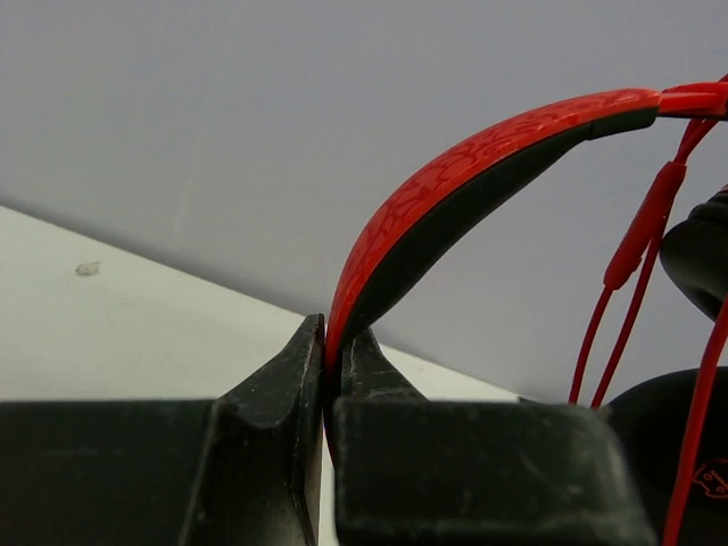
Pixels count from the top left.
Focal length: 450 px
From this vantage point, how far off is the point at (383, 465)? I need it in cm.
3.2 centimetres
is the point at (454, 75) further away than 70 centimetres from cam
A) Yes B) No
B
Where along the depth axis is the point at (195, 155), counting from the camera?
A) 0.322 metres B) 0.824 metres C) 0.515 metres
C
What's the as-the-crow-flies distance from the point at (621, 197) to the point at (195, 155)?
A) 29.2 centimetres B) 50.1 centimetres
B
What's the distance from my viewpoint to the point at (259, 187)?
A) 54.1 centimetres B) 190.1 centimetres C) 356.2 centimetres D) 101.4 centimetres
A
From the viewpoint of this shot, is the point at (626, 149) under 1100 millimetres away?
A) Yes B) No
A
